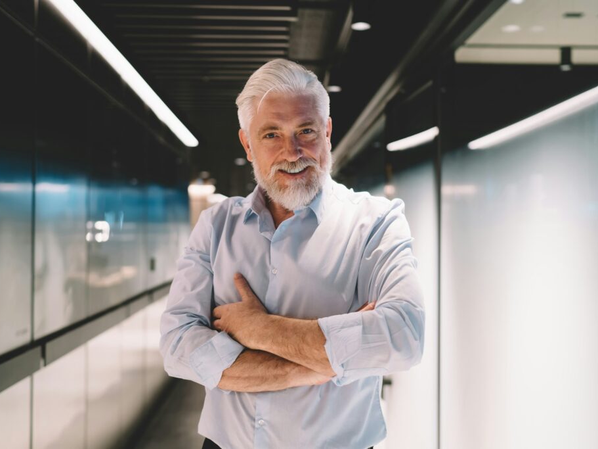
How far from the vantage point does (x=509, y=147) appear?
223 centimetres

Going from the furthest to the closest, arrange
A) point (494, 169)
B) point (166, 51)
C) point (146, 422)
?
point (146, 422) → point (166, 51) → point (494, 169)

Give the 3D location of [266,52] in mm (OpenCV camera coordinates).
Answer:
(-304, -1592, 4896)

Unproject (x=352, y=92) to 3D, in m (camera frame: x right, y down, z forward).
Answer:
(0.57, -1.41, 5.66)

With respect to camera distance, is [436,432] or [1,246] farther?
[436,432]

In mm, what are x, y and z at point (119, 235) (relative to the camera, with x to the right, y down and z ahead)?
(-1689, 105, 4975)

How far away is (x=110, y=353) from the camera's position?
4.65 meters

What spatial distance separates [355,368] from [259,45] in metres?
3.88

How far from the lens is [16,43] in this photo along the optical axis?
2.77m

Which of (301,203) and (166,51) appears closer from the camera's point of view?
(301,203)

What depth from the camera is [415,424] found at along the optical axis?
3.70m

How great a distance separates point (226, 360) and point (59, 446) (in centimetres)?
262

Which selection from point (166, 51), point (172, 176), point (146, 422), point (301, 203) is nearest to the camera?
point (301, 203)

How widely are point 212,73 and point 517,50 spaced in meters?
4.17

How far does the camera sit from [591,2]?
1.62 m

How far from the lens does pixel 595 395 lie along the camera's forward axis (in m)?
1.60

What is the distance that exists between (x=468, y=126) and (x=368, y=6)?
1.22m

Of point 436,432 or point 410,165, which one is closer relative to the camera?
point 436,432

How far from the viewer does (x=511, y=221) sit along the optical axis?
2.20m

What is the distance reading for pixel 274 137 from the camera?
5.01ft

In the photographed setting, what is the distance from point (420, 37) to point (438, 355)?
1992 mm

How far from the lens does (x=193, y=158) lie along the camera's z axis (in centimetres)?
1017

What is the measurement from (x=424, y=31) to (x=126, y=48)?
2.62 meters
